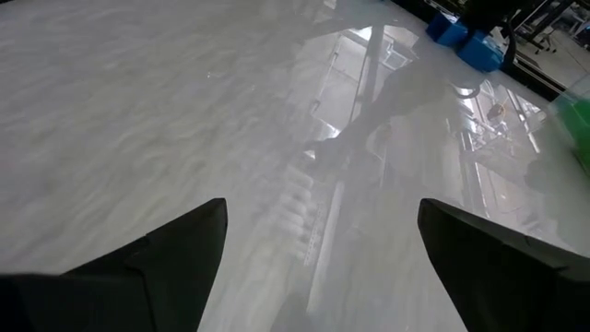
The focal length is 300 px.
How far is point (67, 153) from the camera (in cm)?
12.9
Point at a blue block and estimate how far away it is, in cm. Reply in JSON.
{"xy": [480, 53], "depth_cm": 43.0}
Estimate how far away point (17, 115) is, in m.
0.131
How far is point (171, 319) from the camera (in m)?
0.069
